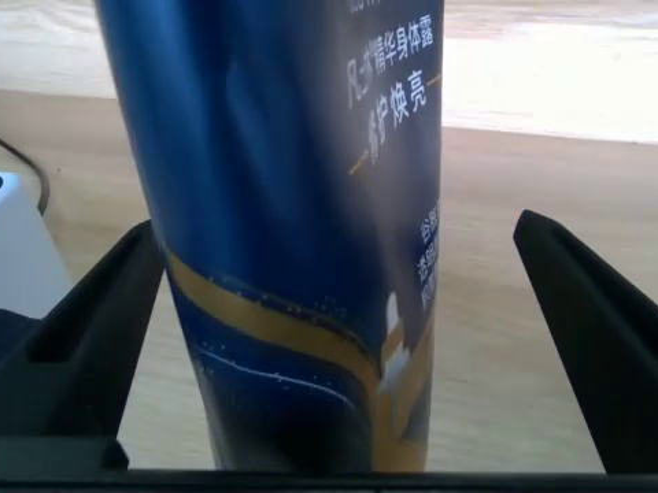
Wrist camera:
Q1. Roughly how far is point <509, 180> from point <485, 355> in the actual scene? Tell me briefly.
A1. Close to 6.4 inches.

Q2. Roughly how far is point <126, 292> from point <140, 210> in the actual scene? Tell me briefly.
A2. Close to 8.4 inches.

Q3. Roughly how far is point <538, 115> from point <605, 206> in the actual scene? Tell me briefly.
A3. Close to 4.7 inches.

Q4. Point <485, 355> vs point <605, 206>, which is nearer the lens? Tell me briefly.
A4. Pretty sure it's point <485, 355>.

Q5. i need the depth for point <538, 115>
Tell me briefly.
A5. It's about 14.9 inches away.

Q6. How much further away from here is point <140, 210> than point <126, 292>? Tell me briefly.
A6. About 7.7 inches further away.

